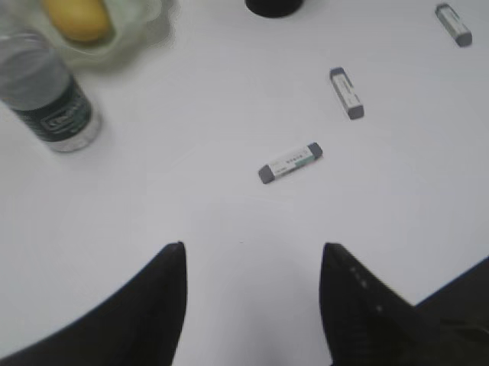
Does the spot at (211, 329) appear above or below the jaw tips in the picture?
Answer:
below
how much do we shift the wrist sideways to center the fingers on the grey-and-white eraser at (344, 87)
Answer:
10.1 centimetres to the right
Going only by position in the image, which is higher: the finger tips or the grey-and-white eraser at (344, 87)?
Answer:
the grey-and-white eraser at (344, 87)
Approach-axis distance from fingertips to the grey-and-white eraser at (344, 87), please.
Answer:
roughly 30.4 centimetres
